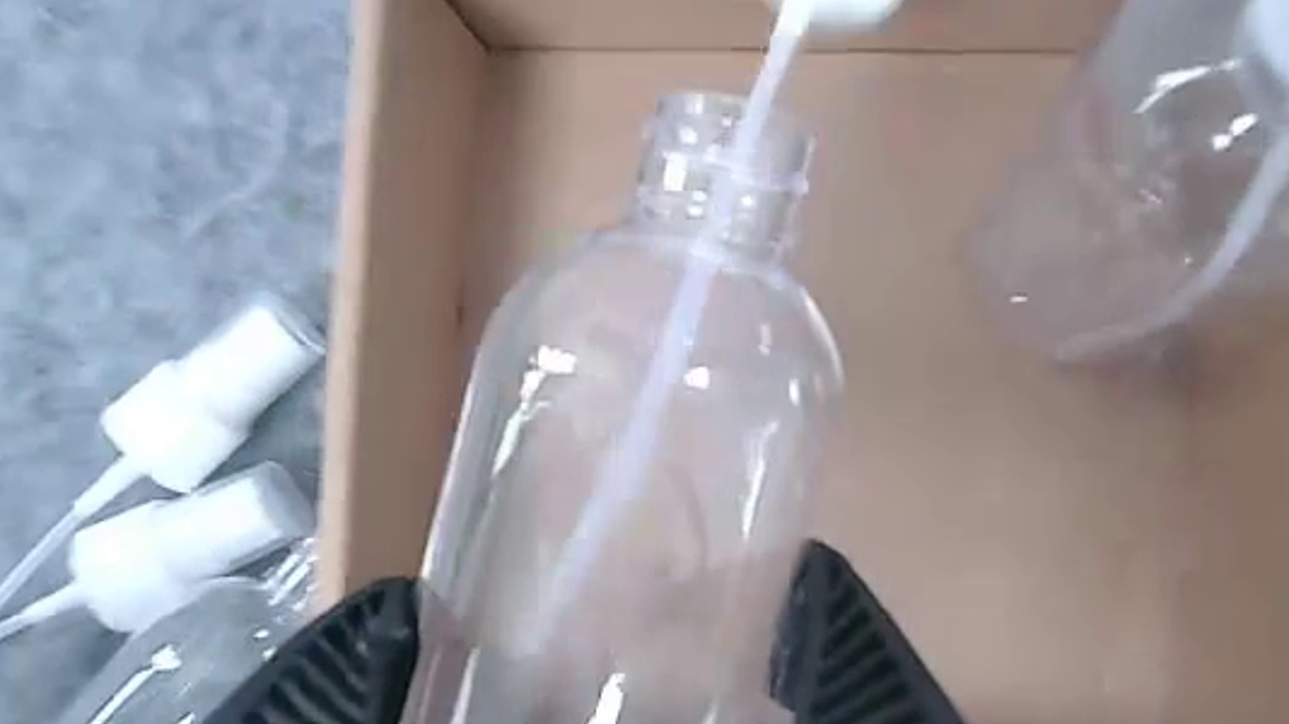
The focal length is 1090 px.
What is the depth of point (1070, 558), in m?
0.211
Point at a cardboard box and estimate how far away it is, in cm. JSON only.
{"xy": [1116, 565], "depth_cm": 21.0}
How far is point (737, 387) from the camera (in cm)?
12.7
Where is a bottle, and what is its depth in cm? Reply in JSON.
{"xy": [575, 722], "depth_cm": 12.4}
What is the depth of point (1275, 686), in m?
0.175
